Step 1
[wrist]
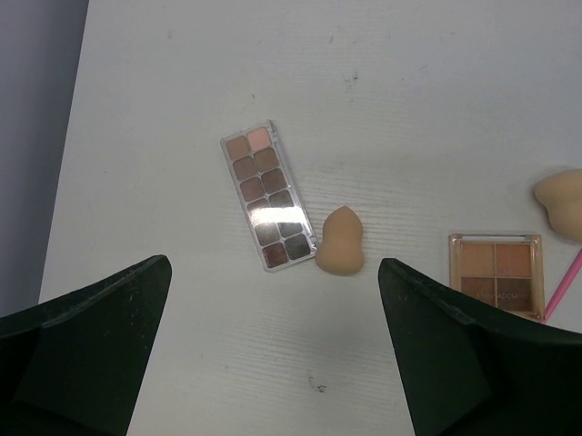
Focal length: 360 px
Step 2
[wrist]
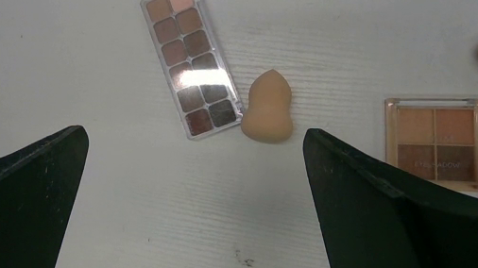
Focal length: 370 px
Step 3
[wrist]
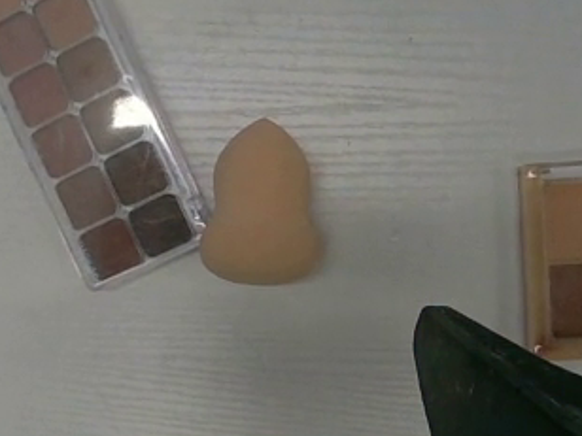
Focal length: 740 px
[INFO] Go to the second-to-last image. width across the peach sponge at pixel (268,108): 0.033 meters.
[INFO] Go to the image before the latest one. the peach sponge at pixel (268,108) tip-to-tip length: 0.054 meters.
